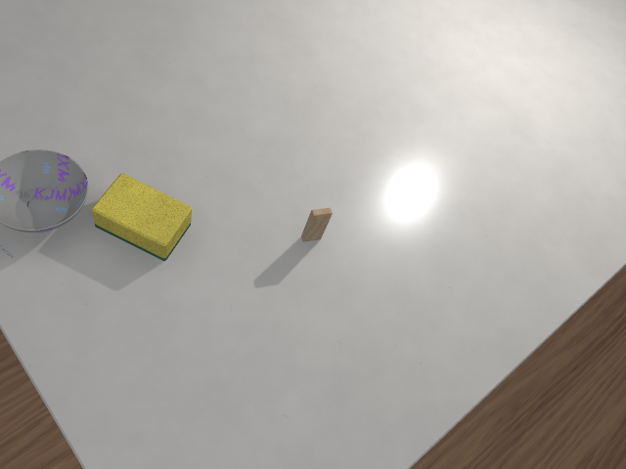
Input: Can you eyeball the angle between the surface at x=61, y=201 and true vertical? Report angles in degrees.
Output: 90°
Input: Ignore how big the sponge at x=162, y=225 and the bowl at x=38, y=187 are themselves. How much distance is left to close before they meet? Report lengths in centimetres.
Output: 0.9 cm
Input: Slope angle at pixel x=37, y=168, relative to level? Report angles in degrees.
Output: 55°
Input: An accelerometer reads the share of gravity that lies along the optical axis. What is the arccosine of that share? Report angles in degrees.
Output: 33°
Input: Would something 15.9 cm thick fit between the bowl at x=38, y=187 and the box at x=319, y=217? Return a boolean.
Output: true
